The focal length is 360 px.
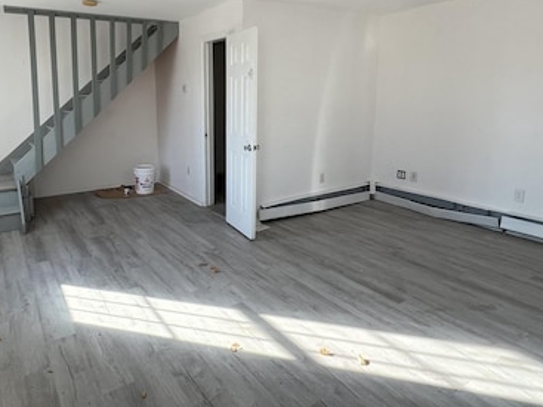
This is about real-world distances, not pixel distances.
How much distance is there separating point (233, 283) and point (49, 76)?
384cm

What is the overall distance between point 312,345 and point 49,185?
439 centimetres

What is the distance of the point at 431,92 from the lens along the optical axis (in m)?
4.66

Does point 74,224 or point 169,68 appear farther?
point 169,68

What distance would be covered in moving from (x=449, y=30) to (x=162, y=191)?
4.23 meters

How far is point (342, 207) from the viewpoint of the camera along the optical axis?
504 centimetres

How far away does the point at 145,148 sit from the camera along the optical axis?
5.60 meters

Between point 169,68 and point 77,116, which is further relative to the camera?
point 169,68

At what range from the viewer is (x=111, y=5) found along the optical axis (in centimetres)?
343

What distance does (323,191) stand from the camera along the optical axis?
4869mm

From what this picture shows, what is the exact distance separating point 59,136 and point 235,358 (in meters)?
3.36

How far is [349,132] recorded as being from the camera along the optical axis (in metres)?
5.00

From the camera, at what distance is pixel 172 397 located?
6.31 feet

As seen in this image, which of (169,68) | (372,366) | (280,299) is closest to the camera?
(372,366)

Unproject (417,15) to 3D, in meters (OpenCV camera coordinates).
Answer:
(1.75, -2.34, 4.54)

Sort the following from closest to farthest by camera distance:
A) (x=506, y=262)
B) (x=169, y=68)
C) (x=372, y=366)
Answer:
(x=372, y=366) → (x=506, y=262) → (x=169, y=68)

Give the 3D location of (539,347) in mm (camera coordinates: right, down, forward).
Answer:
(1504, 786, 2600)

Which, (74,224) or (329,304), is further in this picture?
(74,224)

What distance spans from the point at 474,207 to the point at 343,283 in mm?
2239

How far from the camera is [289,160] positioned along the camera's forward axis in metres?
4.42

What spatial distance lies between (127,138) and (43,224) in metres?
1.98

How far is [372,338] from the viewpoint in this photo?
8.33 ft

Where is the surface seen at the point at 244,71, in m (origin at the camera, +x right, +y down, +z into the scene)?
(-0.29, -1.33, 3.48)
